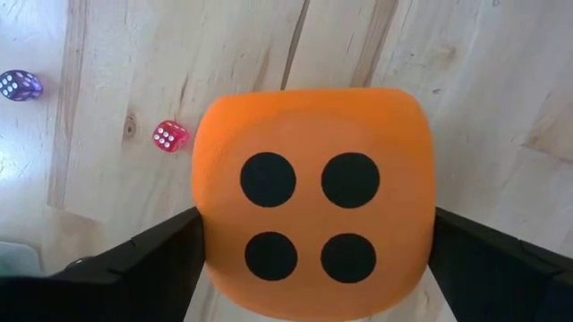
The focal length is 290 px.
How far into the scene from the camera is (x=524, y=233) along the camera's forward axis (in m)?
0.163

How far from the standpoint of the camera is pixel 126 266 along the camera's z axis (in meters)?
0.061

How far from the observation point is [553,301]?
0.057m

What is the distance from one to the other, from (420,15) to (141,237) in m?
0.157

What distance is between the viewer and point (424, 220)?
0.291 ft

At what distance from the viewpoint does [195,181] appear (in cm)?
9.3

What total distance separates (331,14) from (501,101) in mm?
100

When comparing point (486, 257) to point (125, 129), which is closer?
point (486, 257)

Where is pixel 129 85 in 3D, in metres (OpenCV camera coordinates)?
(-0.093, -0.046, 0.168)

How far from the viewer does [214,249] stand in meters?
0.095

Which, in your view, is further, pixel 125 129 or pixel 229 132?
pixel 125 129

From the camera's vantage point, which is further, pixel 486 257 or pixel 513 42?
pixel 513 42

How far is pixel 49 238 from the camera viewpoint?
7.66 inches

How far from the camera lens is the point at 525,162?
0.155 meters

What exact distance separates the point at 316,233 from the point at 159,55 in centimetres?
13.6

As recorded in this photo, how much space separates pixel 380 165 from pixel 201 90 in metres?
0.117

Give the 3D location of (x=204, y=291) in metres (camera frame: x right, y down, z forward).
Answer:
(-0.056, 0.085, 0.192)
